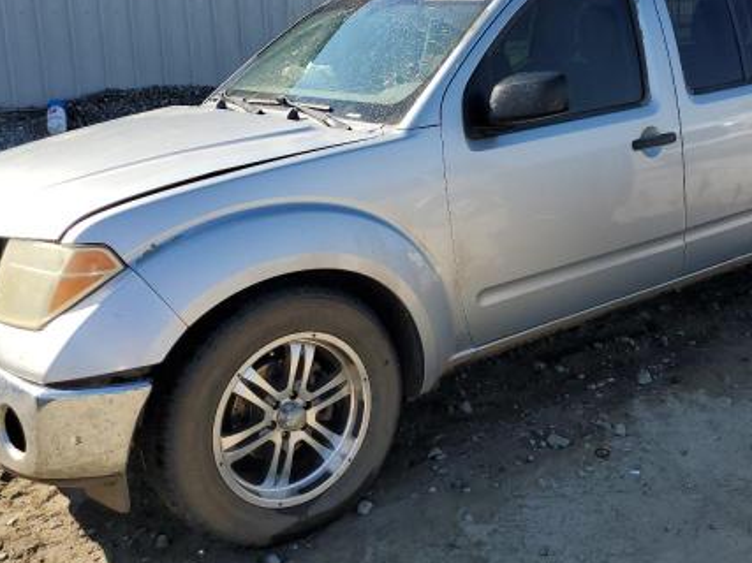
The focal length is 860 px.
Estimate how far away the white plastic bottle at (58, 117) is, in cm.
688.3
